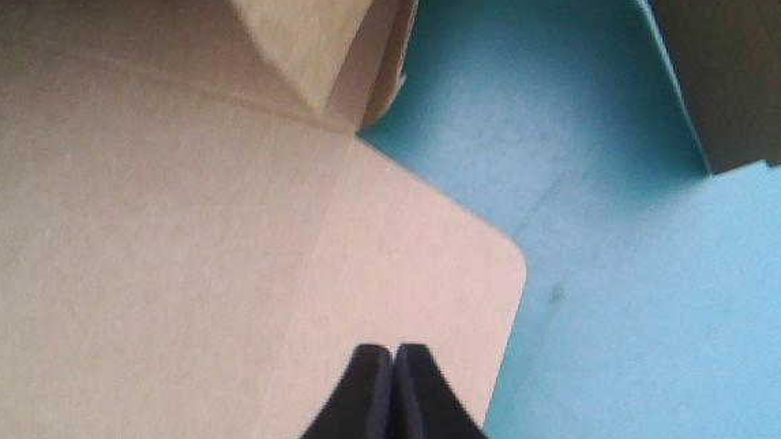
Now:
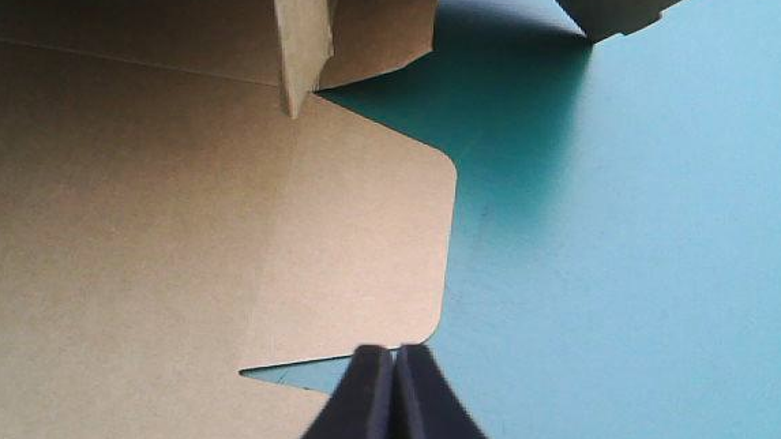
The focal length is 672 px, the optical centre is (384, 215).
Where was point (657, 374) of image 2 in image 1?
out of view
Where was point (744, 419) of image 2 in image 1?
out of view
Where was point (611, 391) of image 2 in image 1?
out of view
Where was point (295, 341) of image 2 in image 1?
out of view
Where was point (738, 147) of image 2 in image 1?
out of view
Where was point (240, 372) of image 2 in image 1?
out of view
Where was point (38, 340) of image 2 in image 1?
out of view
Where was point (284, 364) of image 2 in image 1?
out of view
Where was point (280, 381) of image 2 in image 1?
out of view
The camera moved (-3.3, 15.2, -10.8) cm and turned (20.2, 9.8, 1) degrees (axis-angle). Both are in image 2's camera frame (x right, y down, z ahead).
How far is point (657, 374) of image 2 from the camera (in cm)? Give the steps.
Same point in image 1: out of view, so can't triangulate
Depth ≈ 36.1 cm
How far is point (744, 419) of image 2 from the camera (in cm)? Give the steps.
Same point in image 1: out of view, so can't triangulate
Depth ≈ 35.4 cm
